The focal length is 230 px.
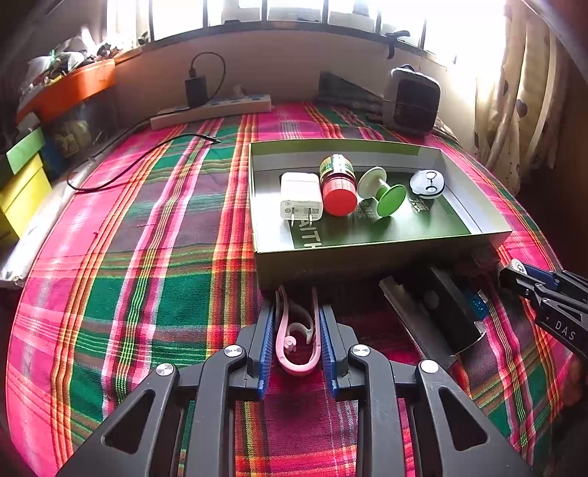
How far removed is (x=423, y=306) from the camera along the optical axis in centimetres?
12.7

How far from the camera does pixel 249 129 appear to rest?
1.025ft

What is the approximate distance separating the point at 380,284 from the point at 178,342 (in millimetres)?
131

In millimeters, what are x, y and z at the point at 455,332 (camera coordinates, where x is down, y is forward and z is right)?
(51, 106, 99)

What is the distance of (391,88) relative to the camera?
31.0cm

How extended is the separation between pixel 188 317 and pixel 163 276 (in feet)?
0.133

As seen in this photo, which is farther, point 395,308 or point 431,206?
point 431,206

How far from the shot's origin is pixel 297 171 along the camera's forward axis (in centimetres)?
22.8

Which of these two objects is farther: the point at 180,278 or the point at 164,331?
the point at 180,278

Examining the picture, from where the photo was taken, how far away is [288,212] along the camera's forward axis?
174mm

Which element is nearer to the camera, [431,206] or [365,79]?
[431,206]

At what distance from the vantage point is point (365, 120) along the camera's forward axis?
395 mm

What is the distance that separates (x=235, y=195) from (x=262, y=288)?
0.104 m

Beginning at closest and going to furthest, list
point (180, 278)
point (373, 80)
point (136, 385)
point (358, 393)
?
1. point (358, 393)
2. point (136, 385)
3. point (180, 278)
4. point (373, 80)

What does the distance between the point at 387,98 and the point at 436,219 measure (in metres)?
0.288

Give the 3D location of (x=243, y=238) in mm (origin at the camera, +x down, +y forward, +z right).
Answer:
(-8, 169, -38)

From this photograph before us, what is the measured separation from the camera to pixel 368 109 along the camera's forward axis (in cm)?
44.1

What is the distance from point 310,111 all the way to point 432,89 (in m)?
0.258

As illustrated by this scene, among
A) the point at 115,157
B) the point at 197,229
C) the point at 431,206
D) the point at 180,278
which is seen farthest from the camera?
the point at 115,157

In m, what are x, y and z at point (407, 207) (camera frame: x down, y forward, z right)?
(-0.042, 0.201, 0.112)

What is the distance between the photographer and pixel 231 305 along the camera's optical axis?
0.440ft

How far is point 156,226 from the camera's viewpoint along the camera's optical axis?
6.93 inches

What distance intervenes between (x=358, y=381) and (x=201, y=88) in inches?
20.20
